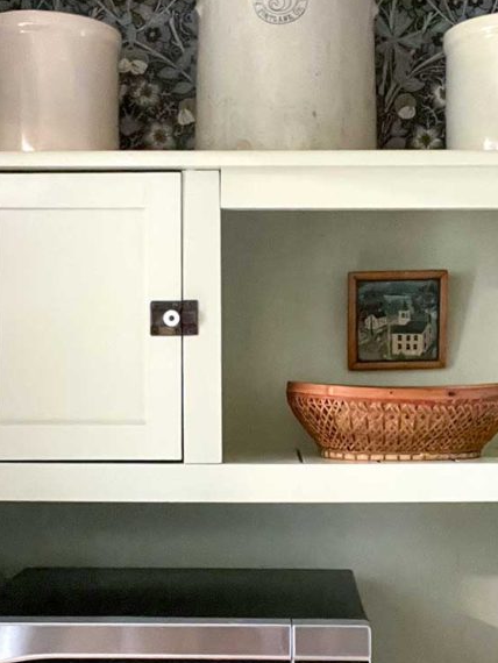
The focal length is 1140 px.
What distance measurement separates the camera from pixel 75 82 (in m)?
1.87

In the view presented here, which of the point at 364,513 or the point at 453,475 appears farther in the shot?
the point at 364,513

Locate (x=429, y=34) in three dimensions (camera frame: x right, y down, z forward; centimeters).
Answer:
(34, -55, 215)

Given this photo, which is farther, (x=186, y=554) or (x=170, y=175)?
(x=186, y=554)

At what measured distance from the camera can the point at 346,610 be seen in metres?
1.72

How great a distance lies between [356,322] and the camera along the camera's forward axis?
2.09 meters

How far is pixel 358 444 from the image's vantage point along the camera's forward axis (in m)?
1.80

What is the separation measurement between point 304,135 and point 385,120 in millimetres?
363

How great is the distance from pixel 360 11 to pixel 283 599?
3.17ft

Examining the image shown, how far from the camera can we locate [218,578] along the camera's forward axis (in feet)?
6.45

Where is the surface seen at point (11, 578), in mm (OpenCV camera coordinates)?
(-437, 455, 2089)

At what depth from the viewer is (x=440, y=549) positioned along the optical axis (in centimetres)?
211

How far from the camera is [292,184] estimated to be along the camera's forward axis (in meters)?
1.77

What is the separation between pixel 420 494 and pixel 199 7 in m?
0.89

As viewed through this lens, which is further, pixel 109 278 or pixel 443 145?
pixel 443 145

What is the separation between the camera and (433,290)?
2.09 metres

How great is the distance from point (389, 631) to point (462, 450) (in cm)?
48

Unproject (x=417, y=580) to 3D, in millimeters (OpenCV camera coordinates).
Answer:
(312, 463, 2104)

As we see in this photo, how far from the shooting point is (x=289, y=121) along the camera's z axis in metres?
1.84

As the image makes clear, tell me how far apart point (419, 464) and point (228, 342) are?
503 millimetres

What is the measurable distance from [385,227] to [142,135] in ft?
1.58
